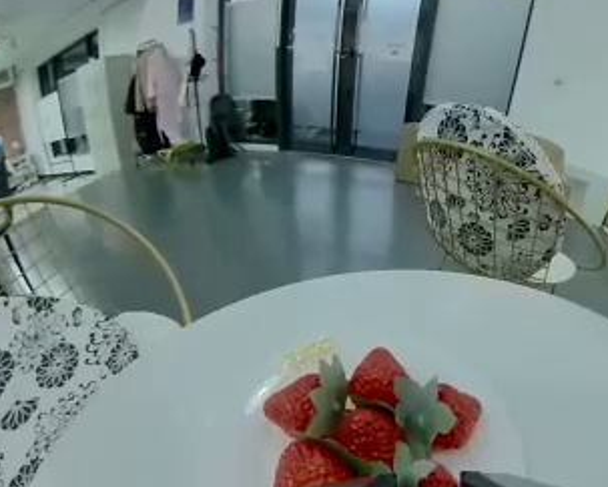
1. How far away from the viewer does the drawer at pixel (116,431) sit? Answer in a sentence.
I can't find the drawer in this picture.
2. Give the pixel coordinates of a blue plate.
I can't find the blue plate in this picture.
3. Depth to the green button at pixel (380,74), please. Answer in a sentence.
I can't find the green button in this picture.
